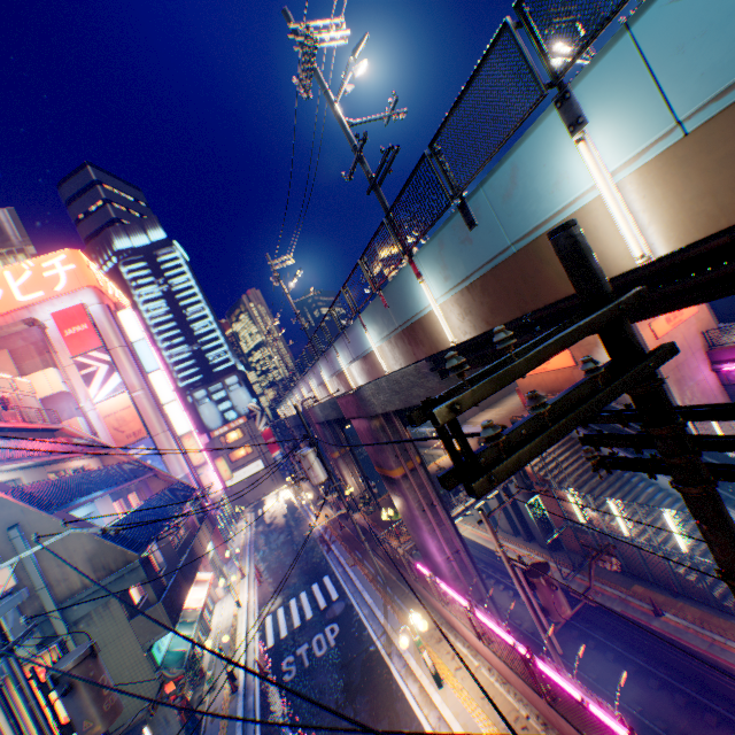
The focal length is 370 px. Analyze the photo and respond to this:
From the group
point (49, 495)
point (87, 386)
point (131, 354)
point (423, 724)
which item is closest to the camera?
point (423, 724)

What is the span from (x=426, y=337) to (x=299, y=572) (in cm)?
2146

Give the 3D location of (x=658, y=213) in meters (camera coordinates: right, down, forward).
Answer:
(3.63, -1.93, 4.59)

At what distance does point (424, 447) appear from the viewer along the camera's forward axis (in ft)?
124

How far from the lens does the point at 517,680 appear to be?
974 cm

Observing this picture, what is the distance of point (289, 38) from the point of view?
432 inches

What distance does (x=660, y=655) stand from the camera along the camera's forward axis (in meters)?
16.1

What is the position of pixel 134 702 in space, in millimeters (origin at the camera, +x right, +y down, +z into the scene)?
(-8681, 12497, 13719)

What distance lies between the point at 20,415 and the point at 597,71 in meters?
32.5

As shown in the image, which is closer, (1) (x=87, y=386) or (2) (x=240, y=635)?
(2) (x=240, y=635)

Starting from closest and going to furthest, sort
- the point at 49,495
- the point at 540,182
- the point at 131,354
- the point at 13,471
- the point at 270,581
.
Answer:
the point at 540,182
the point at 49,495
the point at 13,471
the point at 270,581
the point at 131,354

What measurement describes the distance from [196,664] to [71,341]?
93.8ft

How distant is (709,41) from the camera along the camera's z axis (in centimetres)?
360

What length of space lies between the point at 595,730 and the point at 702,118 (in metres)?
10.8

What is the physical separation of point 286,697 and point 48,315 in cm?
3636

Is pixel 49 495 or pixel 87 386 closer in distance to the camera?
pixel 49 495

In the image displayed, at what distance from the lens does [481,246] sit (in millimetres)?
7305

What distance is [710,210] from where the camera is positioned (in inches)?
164

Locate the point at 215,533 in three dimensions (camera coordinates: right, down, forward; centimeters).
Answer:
(-1422, 1551, 3434)

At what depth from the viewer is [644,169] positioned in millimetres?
4516

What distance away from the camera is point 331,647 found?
52.6 ft

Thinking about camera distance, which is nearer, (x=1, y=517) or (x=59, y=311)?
(x=1, y=517)

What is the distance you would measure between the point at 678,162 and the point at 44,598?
20.7 m
